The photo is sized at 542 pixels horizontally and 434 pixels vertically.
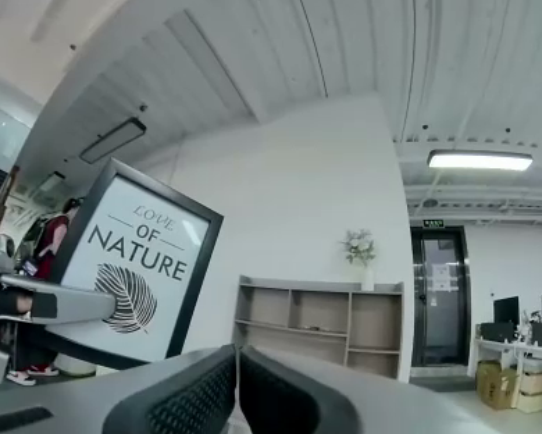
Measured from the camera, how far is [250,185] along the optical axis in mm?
828

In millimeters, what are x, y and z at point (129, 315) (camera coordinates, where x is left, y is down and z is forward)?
(136, 95, 162)

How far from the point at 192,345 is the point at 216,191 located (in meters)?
0.682

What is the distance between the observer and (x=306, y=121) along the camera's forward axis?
0.788 metres

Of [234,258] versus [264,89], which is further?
[264,89]

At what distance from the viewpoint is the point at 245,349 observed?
0.309ft

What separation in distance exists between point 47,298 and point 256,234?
0.656 metres

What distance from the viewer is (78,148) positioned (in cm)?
181.6

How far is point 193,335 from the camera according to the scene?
0.737 m

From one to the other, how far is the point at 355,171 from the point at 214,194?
58.7 centimetres

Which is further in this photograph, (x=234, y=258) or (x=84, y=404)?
(x=234, y=258)

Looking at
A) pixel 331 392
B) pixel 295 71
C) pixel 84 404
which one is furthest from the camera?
pixel 295 71

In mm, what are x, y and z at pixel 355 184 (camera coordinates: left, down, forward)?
(-250, -98, 618)

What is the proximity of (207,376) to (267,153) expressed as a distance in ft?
2.728

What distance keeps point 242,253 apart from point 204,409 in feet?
2.257

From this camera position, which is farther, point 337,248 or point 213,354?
point 337,248

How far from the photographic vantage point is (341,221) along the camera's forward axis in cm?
60.6

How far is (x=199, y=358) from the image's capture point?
3.11 inches

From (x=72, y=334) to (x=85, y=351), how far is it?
0.065 feet

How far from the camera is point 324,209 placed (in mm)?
643

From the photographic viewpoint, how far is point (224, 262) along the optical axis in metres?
0.775

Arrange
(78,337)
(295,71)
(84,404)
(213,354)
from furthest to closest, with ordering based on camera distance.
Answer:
(295,71) → (78,337) → (213,354) → (84,404)

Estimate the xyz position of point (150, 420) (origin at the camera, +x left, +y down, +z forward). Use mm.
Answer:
(32, 57, 37)
